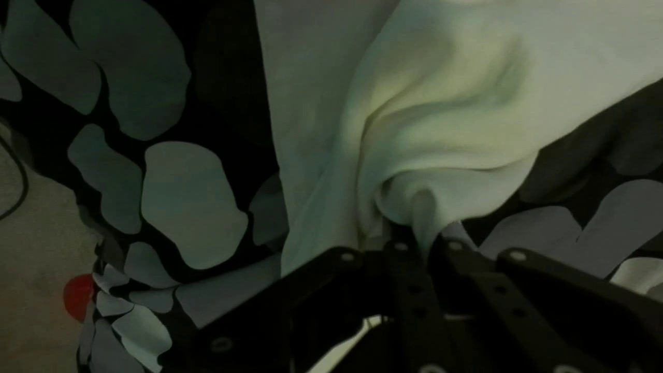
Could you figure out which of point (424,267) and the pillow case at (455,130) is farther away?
the pillow case at (455,130)

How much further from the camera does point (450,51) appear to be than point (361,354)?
5.1 cm

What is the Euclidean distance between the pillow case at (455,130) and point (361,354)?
9.0 cm

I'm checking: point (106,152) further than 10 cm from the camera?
yes

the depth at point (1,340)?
102.0 cm

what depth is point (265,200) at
21.0 cm

